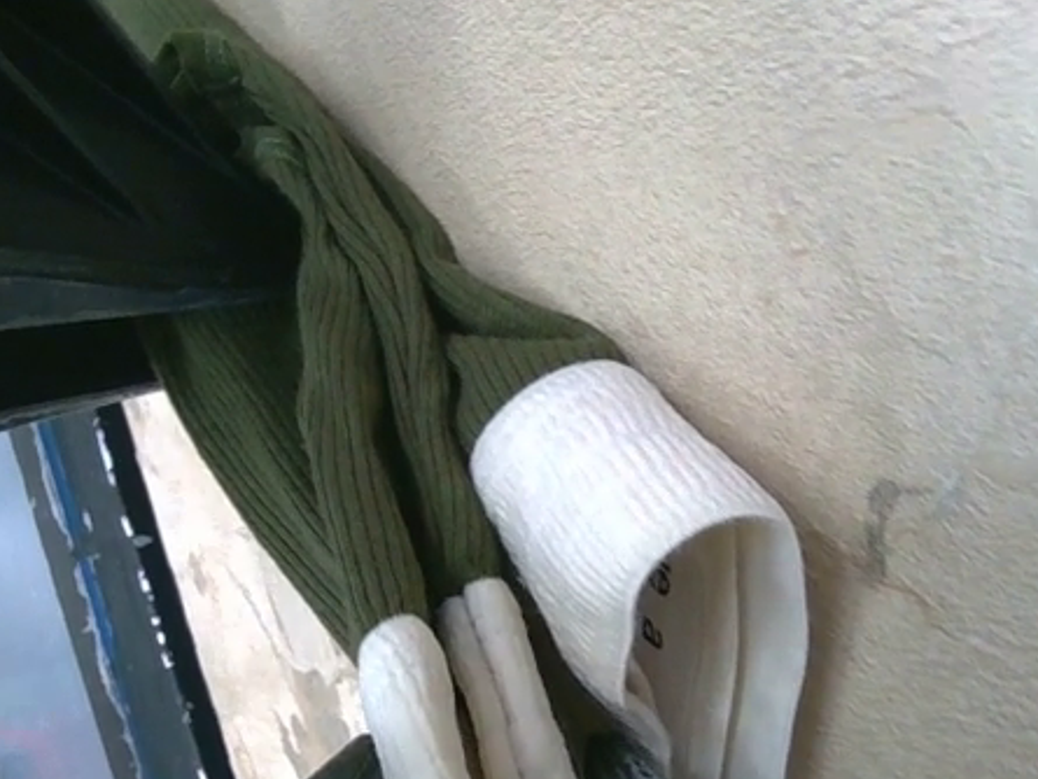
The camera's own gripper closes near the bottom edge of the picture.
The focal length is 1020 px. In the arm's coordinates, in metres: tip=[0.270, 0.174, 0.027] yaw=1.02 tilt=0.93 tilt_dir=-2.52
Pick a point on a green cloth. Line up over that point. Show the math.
Green cloth: pixel (337, 388)
Going straight down, the gripper lands at: (590, 695)
Offset right in the picture ~ -0.027 m
Offset up in the picture ~ 0.049 m
Picture right, in the arm's axes = (cos(yaw), sin(yaw)) = (cos(1.02), sin(1.02)) = (0.523, 0.852)
Picture up, in the arm's axes = (-sin(yaw), cos(yaw)) = (-0.852, 0.523)
Move = offset right * picture right + offset up * picture up = -0.027 * (0.523, 0.852) + 0.049 * (-0.852, 0.523) = (-0.056, 0.003) m
Target = tip + move = (0.270, 0.174) + (-0.056, 0.003) = (0.214, 0.177) m
Distance to move = sqrt((-0.056)**2 + 0.003**2) = 0.056 m
Already lined up (within 0.02 m)? 0.056 >= 0.02, so no
